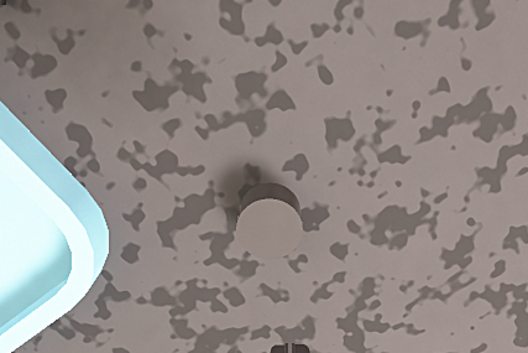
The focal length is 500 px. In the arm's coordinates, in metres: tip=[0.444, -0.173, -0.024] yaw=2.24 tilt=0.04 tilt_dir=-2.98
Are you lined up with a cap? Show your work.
Cap: pixel (270, 221)
Spot straight below the gripper: (285, 225)
Offset right in the picture ≈ -0.005 m
Offset up in the picture ≈ 0.002 m
Picture right, in the arm's axes = (cos(yaw), sin(yaw)) = (cos(2.24), sin(2.24)) = (-0.620, 0.784)
Picture up, in the arm's axes = (-sin(yaw), cos(yaw)) = (-0.784, -0.620)
Move = offset right × picture right + offset up × picture up = -0.005 × (-0.620, 0.784) + 0.002 × (-0.784, -0.620) = (0.002, -0.005) m
Goal = tip + move = (0.444, -0.173) + (0.002, -0.005) = (0.446, -0.178) m
Distance to move = √(0.002² + (-0.005)²) = 0.005 m
Lined up (within 0.02 m)? 0.005 < 0.02, so yes
